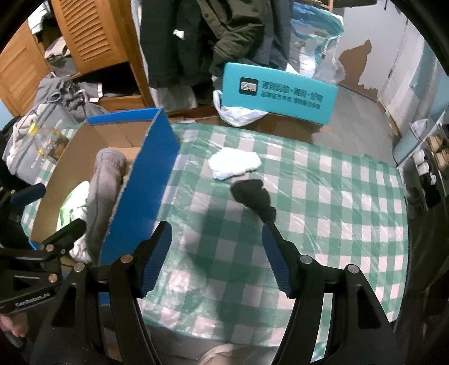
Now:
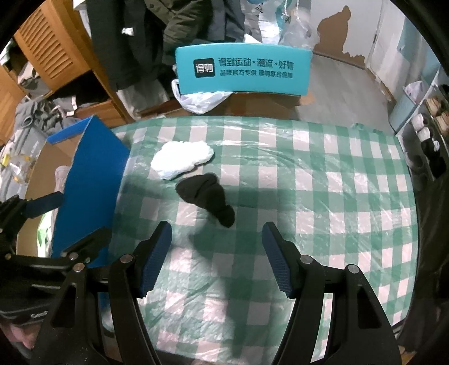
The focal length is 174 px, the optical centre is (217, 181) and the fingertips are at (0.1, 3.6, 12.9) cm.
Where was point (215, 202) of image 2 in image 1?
[263, 204]
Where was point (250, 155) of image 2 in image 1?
[287, 170]
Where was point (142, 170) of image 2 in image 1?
[194, 167]
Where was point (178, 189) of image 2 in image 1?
[234, 189]
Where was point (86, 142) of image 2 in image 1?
[154, 131]
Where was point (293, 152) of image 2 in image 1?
[319, 172]
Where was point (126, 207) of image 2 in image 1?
[176, 198]
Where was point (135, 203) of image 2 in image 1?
[186, 196]
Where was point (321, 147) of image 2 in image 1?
[339, 171]
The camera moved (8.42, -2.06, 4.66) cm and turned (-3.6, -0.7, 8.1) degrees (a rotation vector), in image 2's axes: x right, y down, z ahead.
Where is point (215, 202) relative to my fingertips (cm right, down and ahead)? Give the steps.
In image 1: (263, 204)
Lens distortion: small
With the camera's turn undone = (263, 204) rotated by (3.6, 0.7, -8.1) degrees = (267, 186)
Shift in x = 267 - 215 = 52 px
Pixels from centre = 267 - 217 = 50 px
Depth = (focal length · move right - pixels from centre · move ahead) / shift = (174 · 8.42 - 50 · 4.66) / 52 = (1465.08 - 233) / 52 = 1232.08 / 52 = 23.7 cm
Right of the camera = (x - centre x) · depth / focal length = (215 - 217) · 23.7 / 174 = -0.3 cm
Down from the camera = (y - centre y) · depth / focal length = (202 - 181) · 23.7 / 174 = 2.9 cm
Offset = (right, down, depth) - fingertips = (-0.3, 2.9, 23.7) - (0.1, 3.6, 12.9) = (-0.4, -0.7, 10.8) cm
Between the fingers? no
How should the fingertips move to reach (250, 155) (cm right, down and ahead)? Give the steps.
In image 1: (287, 170)
Lens distortion: too large to triangulate
Depth ≈ 27.6 cm
Right of the camera ≈ 5.4 cm
Down from the camera ≈ -4.2 cm
Offset = (right, down, depth) - fingertips = (5.4, -4.2, 27.6) - (0.1, 3.6, 12.9) = (5.3, -7.8, 14.7) cm
Between the fingers? no
